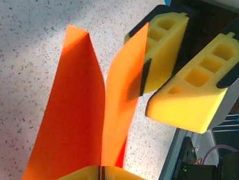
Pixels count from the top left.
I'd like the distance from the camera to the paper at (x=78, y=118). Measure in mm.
126
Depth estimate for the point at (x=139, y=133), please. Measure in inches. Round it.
14
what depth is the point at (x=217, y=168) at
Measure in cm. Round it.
44
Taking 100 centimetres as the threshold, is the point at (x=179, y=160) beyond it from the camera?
No
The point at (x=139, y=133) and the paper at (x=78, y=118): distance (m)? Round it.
0.25
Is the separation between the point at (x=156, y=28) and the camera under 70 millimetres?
No
